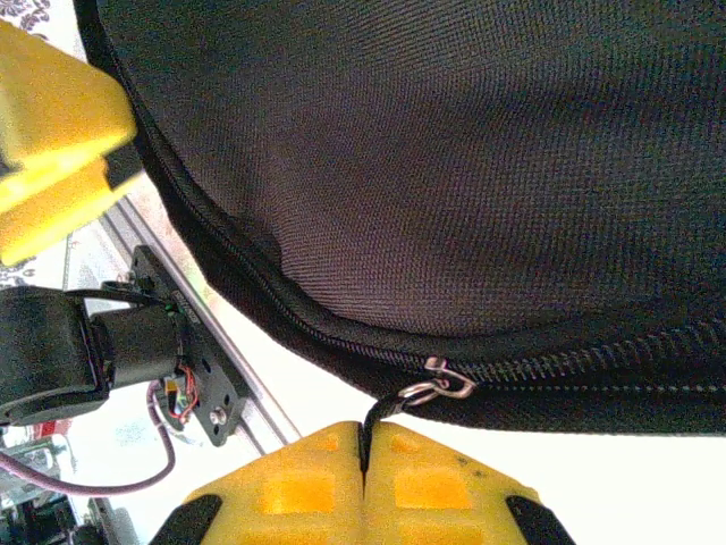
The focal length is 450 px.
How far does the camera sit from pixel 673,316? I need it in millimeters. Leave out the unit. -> 96
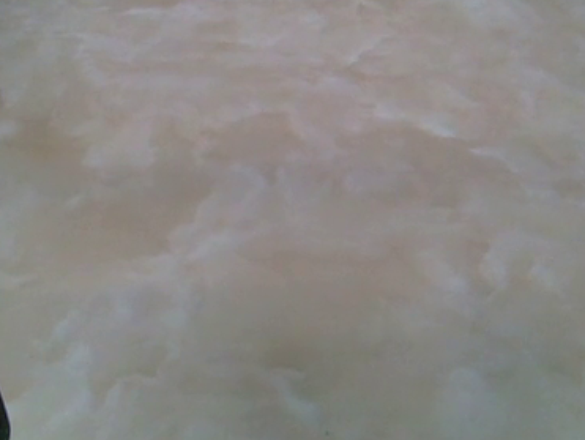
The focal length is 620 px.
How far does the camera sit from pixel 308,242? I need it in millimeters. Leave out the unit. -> 212
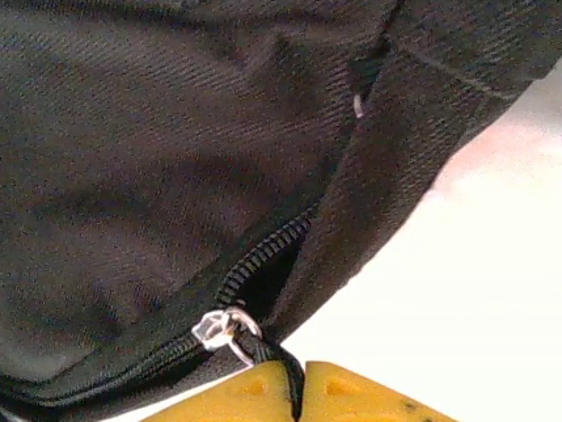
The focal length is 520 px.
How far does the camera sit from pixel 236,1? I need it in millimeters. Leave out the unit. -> 139
